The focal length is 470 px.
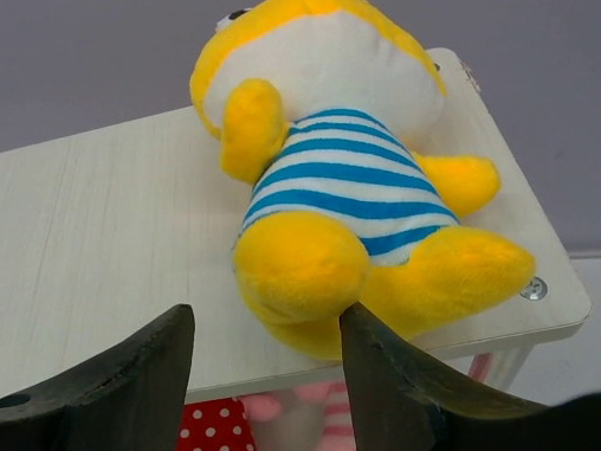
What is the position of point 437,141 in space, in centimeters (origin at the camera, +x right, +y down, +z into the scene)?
(7.5, -4.6, 26.1)

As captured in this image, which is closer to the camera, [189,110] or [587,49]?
[189,110]

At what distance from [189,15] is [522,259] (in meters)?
0.34

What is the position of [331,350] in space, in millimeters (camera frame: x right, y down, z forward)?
(11, 46, 170)

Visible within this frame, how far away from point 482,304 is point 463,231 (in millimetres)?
24

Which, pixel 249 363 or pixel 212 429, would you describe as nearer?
pixel 249 363

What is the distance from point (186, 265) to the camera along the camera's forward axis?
23.9 cm

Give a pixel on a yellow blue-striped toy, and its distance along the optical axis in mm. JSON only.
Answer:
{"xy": [340, 191], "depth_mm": 152}

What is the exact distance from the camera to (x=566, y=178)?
0.49 metres

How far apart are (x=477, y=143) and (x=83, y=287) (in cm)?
22.3

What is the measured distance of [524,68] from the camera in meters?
0.39

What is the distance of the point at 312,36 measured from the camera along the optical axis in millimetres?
184

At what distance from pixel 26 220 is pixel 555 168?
47.5cm

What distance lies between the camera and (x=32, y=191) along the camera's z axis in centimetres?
29.7

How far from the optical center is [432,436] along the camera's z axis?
60mm

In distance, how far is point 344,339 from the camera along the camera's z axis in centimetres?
14.1

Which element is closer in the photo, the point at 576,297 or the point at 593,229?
the point at 576,297

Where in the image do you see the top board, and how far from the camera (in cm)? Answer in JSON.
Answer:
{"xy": [57, 226], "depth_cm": 27.3}

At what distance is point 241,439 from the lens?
0.40m
